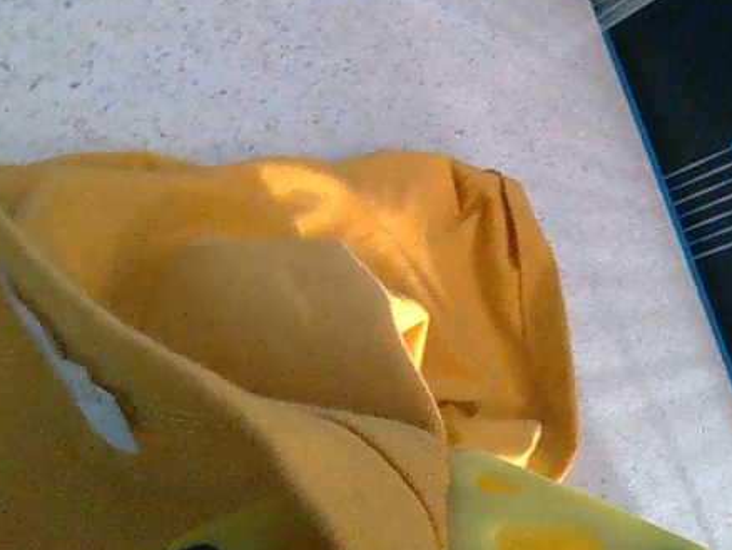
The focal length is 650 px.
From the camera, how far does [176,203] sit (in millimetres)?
220

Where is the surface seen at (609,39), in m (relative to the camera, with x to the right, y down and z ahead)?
(0.329, -0.320, 0.840)

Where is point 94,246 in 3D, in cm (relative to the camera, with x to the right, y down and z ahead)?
(-7.8, -0.9, 19.6)

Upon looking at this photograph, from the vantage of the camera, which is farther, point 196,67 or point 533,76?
point 533,76

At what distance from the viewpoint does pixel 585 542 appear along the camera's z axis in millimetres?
67

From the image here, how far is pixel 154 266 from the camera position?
20.6cm

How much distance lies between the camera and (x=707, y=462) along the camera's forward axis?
1.889 ft

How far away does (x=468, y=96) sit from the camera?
0.51 m

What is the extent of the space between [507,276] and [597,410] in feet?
0.47

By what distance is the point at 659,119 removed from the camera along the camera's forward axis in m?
0.81

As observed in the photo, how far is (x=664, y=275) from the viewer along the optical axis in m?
0.66

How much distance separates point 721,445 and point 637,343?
0.525 feet

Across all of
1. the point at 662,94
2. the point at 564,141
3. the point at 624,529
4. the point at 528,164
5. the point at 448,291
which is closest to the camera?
the point at 624,529

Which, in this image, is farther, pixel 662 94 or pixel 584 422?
pixel 662 94

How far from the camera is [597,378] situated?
0.49 meters

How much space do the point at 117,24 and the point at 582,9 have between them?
2.155ft

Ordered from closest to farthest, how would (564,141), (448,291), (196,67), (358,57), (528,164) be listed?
(196,67) < (448,291) < (358,57) < (528,164) < (564,141)

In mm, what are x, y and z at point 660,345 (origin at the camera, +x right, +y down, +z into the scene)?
(278, 66, 593)

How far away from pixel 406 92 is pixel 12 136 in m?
0.26

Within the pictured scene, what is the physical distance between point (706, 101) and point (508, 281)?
53.2 cm

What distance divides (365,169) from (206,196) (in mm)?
128

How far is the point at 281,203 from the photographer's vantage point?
28.6 centimetres

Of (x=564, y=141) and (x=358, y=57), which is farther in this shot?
(x=564, y=141)
